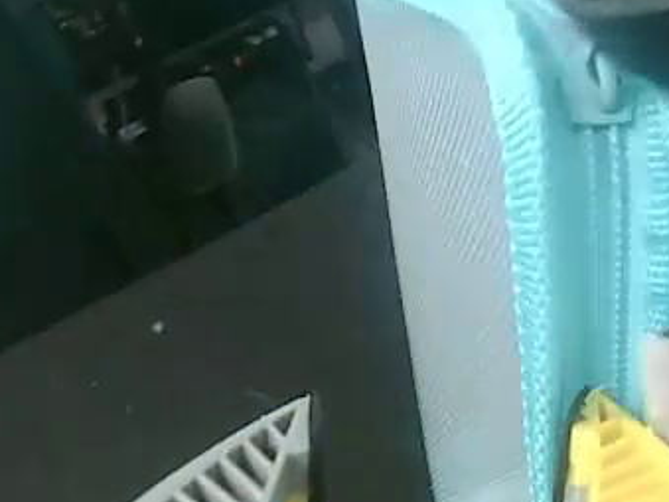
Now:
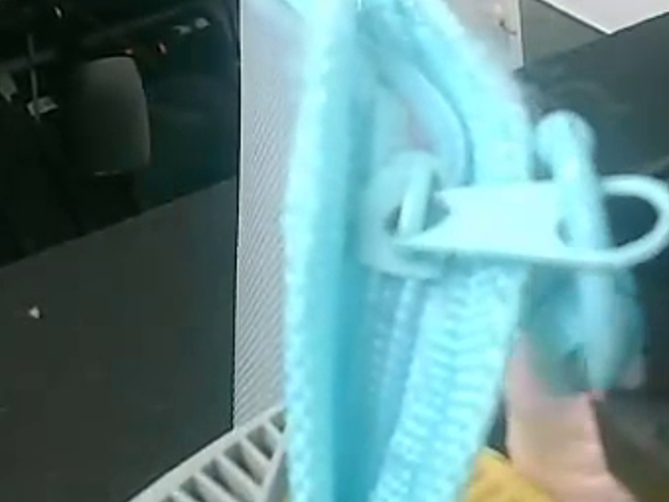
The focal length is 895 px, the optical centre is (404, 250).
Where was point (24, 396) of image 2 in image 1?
[158, 403]
